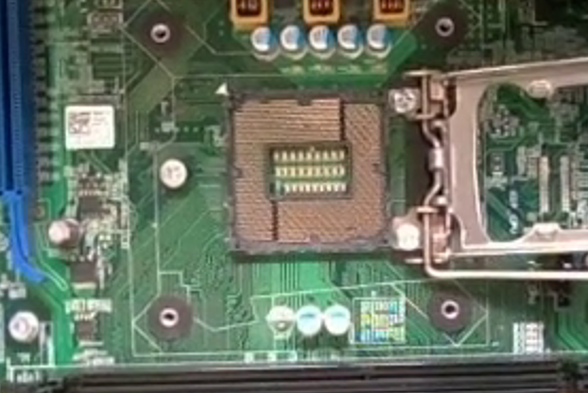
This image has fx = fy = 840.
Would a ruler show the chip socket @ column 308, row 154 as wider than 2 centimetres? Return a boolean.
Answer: true
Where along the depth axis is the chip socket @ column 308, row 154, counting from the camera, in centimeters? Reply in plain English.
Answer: The depth is 22.3 centimetres.
